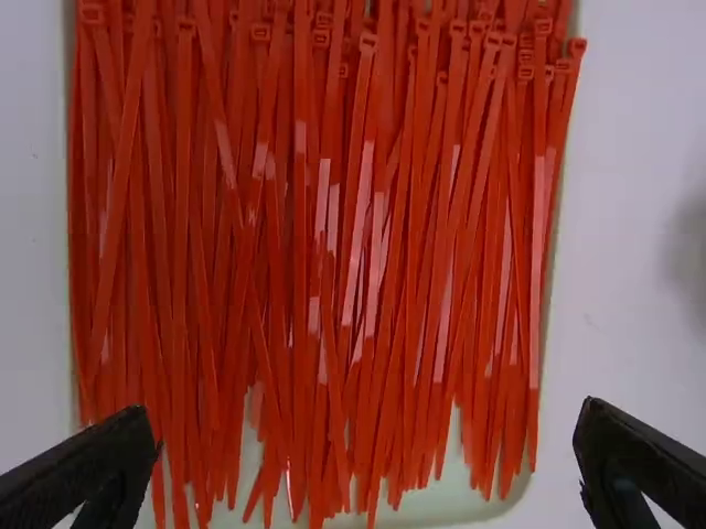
Point (658, 457) lies at roughly 6.9 centimeters from the camera.
From where the picture was taken, point (436, 190) is about 24.1 centimeters away.
Measured from the camera, the closer of point (355, 342) and point (642, 263) is point (355, 342).
Straight-line distance, point (355, 342) to point (160, 193): 12.5 centimeters.
Looking through the camera, point (510, 31) is about 23.3 centimeters away.
Measured from the camera, point (160, 193) is 20.2 centimeters away.
From the viewpoint of this photo, point (307, 82) is 20.8 centimeters away.
